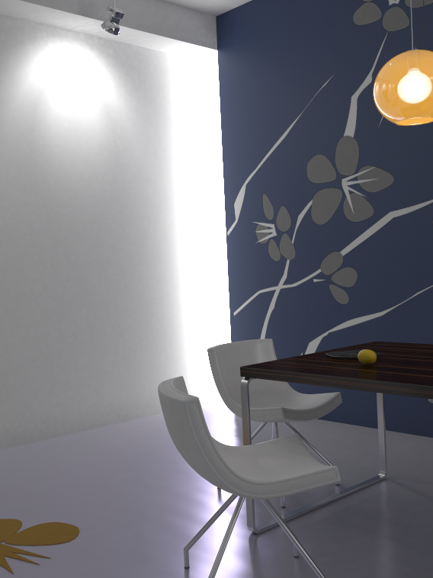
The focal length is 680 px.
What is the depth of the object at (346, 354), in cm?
328.6
